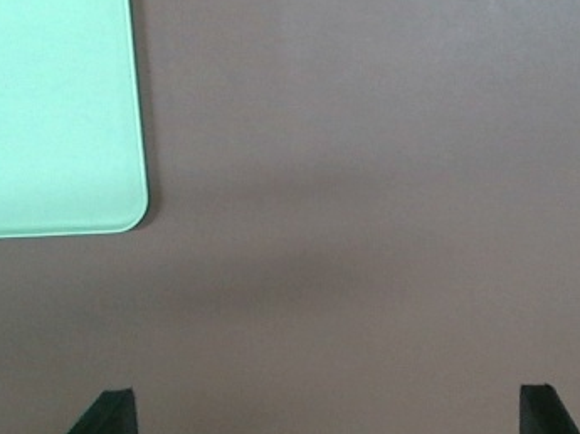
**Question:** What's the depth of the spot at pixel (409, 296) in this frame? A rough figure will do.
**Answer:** 25 in

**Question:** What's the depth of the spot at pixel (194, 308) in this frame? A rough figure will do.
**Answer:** 27 in

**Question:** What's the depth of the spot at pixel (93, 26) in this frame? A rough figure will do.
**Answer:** 25 in

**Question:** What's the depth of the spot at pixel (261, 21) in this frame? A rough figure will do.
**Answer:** 24 in

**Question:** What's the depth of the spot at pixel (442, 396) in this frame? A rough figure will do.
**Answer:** 26 in

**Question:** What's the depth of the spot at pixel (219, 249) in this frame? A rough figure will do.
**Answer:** 26 in

